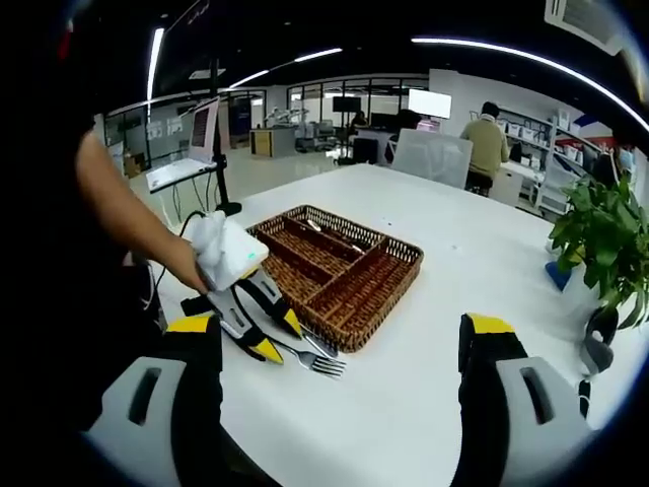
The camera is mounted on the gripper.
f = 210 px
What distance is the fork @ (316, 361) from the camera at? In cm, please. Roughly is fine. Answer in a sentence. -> From where the picture was taken, the fork @ (316, 361) is about 25 centimetres away.
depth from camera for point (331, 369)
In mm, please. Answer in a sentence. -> Seen from the camera, point (331, 369) lies at a depth of 244 millimetres.
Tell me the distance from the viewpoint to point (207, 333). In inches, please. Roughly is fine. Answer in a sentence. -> Point (207, 333) is at a depth of 3 inches.
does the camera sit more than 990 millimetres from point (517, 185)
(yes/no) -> yes
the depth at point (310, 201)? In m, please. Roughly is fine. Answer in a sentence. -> Point (310, 201) is at a depth of 0.74 metres.
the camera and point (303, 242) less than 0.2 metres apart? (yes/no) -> no
